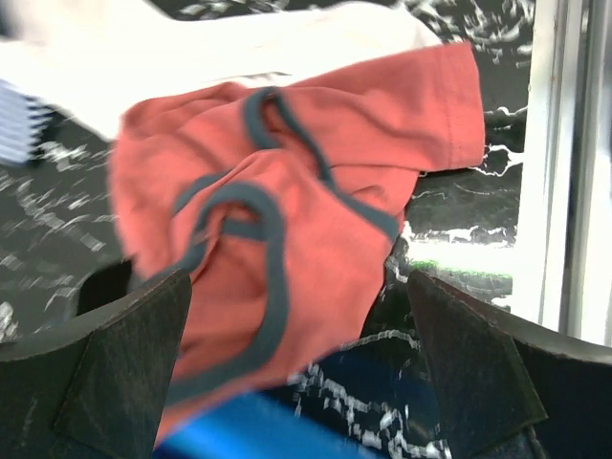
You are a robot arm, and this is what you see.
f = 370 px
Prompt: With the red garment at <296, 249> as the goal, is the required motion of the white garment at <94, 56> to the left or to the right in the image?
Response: right

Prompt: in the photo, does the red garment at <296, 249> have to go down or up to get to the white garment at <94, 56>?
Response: up

